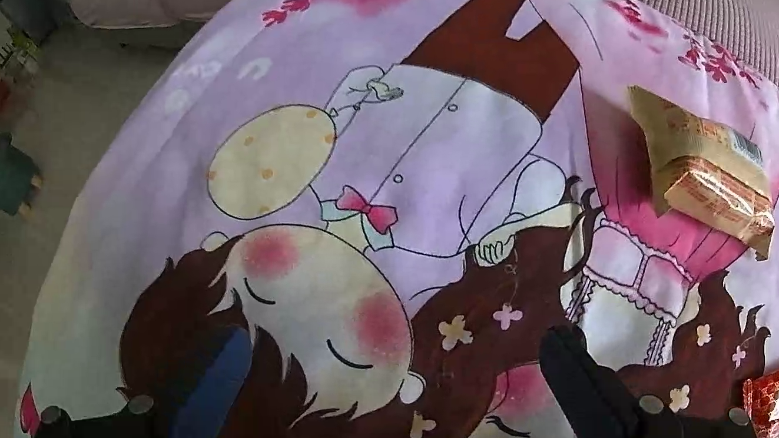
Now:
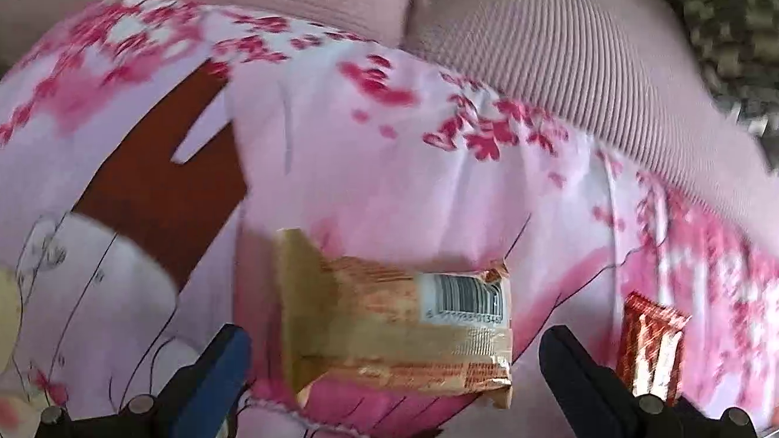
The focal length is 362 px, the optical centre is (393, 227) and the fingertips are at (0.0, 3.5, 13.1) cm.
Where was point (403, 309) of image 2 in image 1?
[723, 137]
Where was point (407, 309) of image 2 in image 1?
[724, 137]
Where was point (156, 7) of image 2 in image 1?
out of view
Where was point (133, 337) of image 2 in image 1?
[496, 158]
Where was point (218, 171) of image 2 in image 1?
[550, 49]
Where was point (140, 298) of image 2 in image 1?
[500, 126]
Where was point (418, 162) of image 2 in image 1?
[681, 73]
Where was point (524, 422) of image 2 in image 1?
[774, 278]
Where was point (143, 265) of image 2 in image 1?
[502, 101]
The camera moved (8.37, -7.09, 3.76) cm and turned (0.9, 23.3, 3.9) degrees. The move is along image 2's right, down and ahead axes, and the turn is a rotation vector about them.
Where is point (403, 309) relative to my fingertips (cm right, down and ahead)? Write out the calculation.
In image 1: (723, 137)
Lens distortion: too large to triangulate
Estimated depth ≈ 11.3 cm
Right of the camera = (x − centre x) × depth / focal length = (403 − 393) × 11.3 / 362 = 0.3 cm
Down from the camera = (y − centre y) × depth / focal length = (309 − 227) × 11.3 / 362 = 2.6 cm
Offset = (right, down, depth) − fingertips = (0.3, 2.6, 11.3) − (0.0, 3.5, 13.1) = (0.3, -0.9, -1.8) cm
Between the fingers? maybe
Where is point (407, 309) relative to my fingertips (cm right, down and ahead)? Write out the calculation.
In image 1: (724, 137)
Lens distortion: too large to triangulate
Estimated depth ≈ 11.4 cm
Right of the camera = (x − centre x) × depth / focal length = (407 − 393) × 11.4 / 362 = 0.4 cm
Down from the camera = (y − centre y) × depth / focal length = (309 − 227) × 11.4 / 362 = 2.6 cm
Offset = (right, down, depth) − fingertips = (0.4, 2.6, 11.4) − (0.0, 3.5, 13.1) = (0.4, -0.9, -1.7) cm
Between the fingers? maybe
